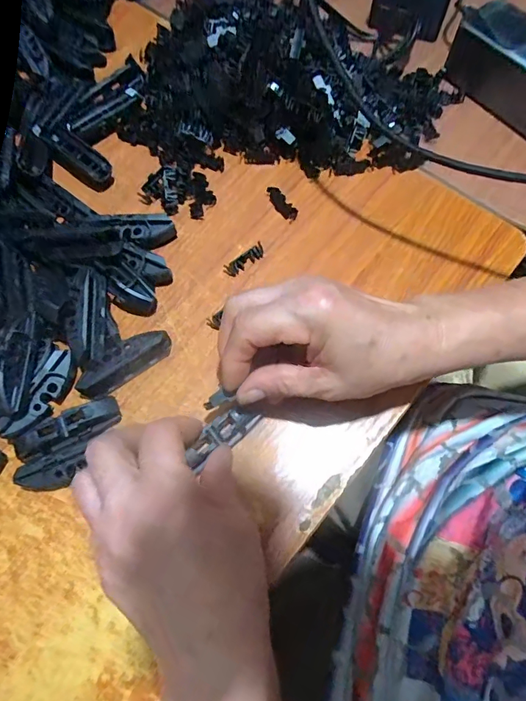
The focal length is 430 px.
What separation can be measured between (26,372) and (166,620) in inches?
7.35

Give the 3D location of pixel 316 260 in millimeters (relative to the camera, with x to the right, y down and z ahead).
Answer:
(43, -74, 353)

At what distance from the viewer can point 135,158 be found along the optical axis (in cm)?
39.6

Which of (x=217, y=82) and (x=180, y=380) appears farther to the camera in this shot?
(x=217, y=82)

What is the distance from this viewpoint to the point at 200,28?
1.291 feet

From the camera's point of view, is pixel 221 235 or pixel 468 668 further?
pixel 221 235

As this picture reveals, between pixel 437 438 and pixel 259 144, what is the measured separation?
0.986ft

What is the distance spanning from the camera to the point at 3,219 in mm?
336

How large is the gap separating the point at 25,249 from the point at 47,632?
0.262 meters

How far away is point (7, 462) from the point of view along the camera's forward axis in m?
0.306

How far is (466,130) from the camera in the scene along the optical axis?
39.1 centimetres

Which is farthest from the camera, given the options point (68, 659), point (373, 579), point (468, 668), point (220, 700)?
point (373, 579)

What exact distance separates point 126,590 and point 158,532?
0.111 feet

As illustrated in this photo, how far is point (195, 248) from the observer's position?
362 mm

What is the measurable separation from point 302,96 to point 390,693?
435 millimetres

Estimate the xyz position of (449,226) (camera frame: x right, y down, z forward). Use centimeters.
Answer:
(15.4, -10.2, 35.8)

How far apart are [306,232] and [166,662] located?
302 millimetres

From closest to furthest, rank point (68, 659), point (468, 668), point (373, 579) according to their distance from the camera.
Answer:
1. point (468, 668)
2. point (68, 659)
3. point (373, 579)

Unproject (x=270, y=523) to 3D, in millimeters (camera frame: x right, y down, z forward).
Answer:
(5, 112, 281)

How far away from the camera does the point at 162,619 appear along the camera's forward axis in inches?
8.02

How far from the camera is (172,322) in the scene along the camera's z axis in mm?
338

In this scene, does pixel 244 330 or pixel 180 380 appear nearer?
pixel 244 330

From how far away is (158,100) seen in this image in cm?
40.0
